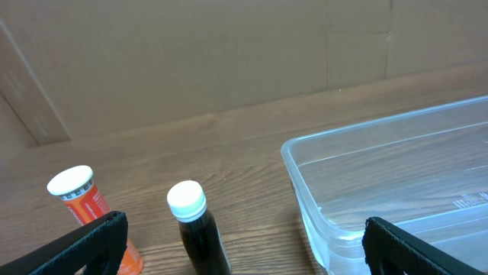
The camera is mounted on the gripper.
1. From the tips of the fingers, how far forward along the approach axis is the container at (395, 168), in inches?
8.6 inches
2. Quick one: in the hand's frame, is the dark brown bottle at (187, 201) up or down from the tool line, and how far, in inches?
2.3 inches down
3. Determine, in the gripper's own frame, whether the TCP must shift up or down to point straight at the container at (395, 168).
down
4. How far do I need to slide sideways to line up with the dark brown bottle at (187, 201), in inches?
1.8 inches left
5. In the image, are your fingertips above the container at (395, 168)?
no
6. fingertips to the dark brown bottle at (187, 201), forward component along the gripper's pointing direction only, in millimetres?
83 millimetres
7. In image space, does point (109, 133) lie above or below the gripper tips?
above
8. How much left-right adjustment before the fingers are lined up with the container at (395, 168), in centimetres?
20.9 centimetres right
